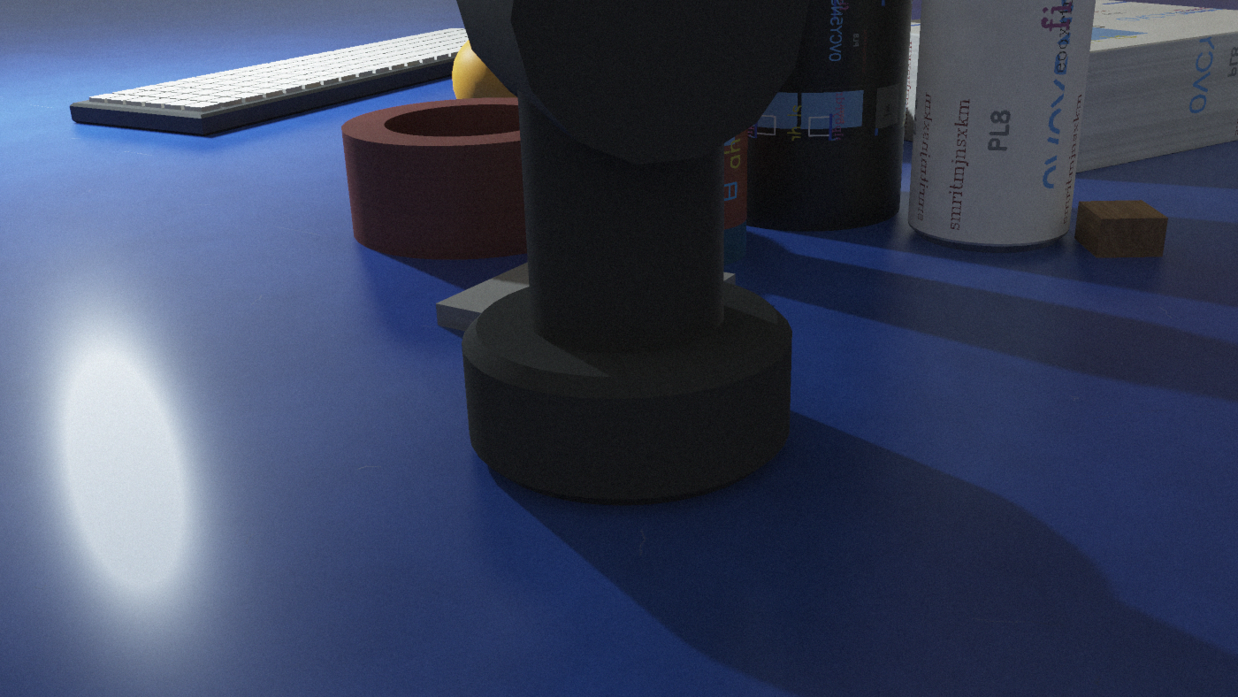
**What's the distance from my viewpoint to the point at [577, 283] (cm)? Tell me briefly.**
In camera coordinates, the point at [577, 283] has a depth of 29.1 cm.

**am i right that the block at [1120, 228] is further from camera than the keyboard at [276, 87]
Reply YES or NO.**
NO

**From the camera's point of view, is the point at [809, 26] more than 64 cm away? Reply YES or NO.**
NO

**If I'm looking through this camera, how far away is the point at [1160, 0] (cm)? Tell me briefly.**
The range from the camera to the point at [1160, 0] is 135.2 cm.

